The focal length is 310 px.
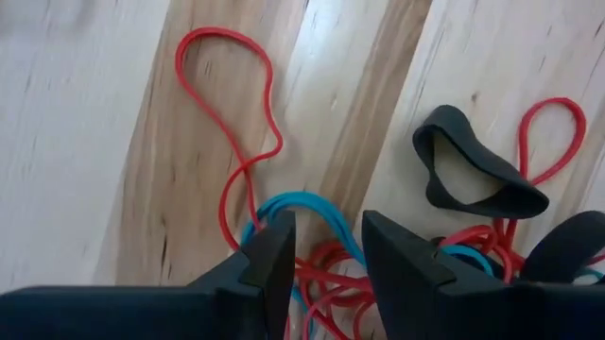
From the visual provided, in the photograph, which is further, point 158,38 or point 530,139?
point 530,139

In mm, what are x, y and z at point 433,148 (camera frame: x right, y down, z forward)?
(50, -9, 118)

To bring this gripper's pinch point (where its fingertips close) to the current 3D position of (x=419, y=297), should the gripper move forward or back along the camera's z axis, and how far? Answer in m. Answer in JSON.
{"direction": "back", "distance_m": 0.044}

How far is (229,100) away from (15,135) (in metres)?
0.07

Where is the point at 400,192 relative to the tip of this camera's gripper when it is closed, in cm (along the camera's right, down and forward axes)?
(2.8, -1.1, 1.2)

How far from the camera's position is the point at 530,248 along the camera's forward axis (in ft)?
0.44

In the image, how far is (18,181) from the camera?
0.332 feet

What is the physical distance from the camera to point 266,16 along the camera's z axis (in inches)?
4.14

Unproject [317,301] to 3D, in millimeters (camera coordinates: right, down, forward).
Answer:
(5, 50, 119)

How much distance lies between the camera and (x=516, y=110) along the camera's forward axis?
0.12m

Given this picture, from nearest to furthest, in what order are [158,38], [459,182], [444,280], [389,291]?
1. [444,280]
2. [389,291]
3. [158,38]
4. [459,182]

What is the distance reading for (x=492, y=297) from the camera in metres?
0.04

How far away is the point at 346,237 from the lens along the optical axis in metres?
0.12

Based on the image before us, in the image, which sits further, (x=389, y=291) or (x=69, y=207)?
(x=69, y=207)

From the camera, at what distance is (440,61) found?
11.7cm

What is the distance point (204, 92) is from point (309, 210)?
0.187 feet

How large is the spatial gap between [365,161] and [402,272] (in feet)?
0.17

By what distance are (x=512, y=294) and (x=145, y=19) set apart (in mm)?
120

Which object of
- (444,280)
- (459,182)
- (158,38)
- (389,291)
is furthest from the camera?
(459,182)

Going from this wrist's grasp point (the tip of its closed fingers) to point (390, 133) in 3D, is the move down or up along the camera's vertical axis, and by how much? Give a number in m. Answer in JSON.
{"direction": "up", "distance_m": 0.034}

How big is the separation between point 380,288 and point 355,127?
0.06 metres

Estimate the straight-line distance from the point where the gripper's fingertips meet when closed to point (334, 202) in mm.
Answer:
12

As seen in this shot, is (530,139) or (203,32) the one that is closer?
(203,32)

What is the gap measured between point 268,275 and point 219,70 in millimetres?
74

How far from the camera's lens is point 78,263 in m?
0.11

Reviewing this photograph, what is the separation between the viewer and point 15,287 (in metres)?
0.11

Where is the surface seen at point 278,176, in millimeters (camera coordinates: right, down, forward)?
(-10, 1, 114)
